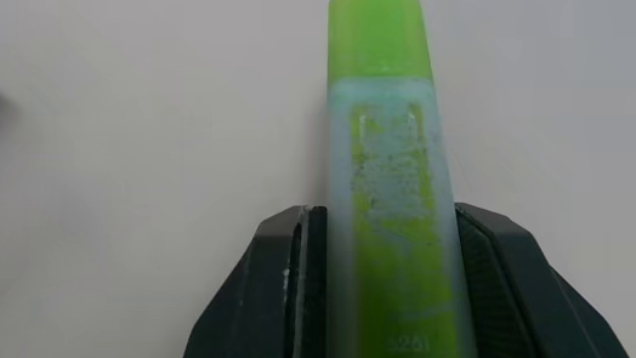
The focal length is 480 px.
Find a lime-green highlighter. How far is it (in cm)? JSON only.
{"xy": [398, 233], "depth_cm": 8.0}
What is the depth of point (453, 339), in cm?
7.1
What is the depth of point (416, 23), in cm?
11.1
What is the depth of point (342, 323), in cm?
7.3
